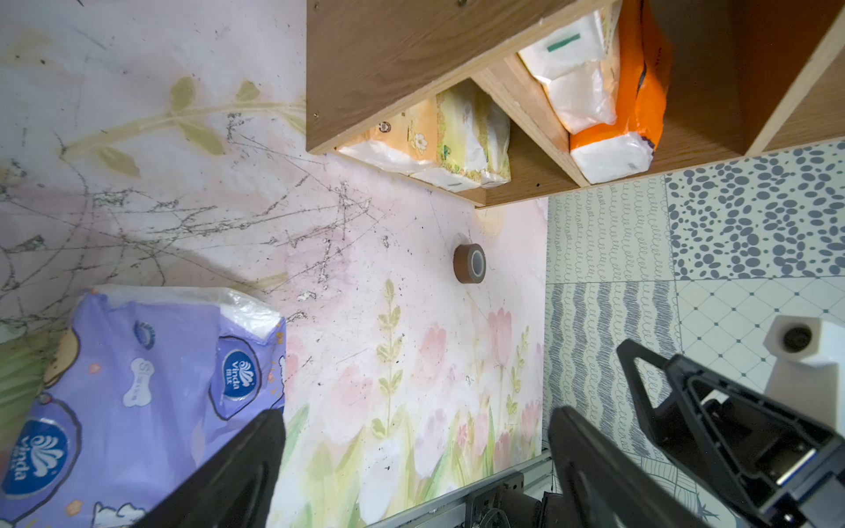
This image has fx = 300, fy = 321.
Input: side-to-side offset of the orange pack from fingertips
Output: Something like 0.219 metres to the right.
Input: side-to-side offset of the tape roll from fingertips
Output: Something like 0.079 metres to the right.
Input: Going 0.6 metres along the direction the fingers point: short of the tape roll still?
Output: no
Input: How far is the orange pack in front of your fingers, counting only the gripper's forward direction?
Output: Roughly 0.276 metres.
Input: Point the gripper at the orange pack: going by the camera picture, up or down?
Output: Nudge it up.
